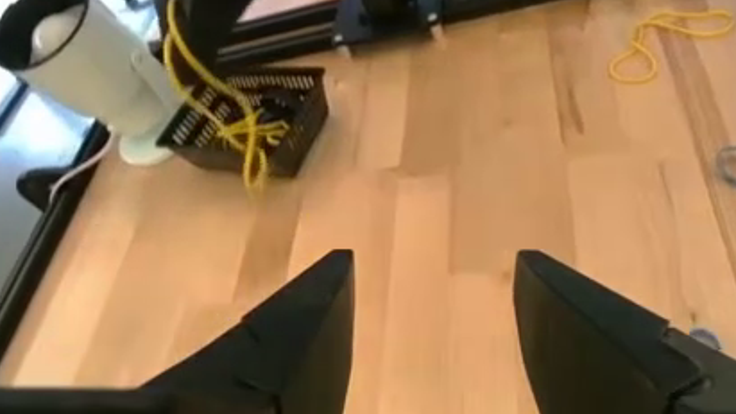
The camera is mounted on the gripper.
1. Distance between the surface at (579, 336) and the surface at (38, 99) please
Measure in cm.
Straight line: 307.0 cm.
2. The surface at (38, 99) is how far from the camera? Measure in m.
I'd say 2.674 m.
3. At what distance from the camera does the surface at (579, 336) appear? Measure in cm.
The surface at (579, 336) sits about 7.8 cm away.
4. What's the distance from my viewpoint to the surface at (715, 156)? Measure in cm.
The camera is 42.0 cm from the surface at (715, 156).
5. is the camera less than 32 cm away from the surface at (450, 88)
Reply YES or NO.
NO
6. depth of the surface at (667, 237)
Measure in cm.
Estimated at 39.8 cm.
